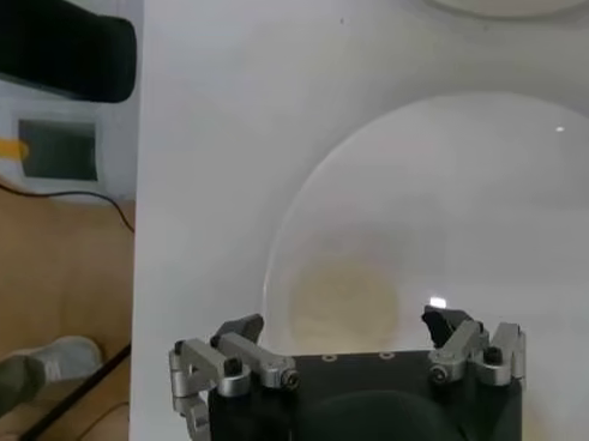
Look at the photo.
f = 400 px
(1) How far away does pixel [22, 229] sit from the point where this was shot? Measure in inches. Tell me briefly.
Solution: 42.0 inches.
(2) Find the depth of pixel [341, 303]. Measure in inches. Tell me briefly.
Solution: Looks like 11.8 inches.
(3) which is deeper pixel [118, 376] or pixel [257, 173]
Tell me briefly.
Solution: The more distant is pixel [118, 376].
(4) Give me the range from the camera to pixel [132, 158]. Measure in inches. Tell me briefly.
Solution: I'd estimate 32.5 inches.
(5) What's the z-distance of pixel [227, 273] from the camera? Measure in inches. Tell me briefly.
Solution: I'd say 12.3 inches.
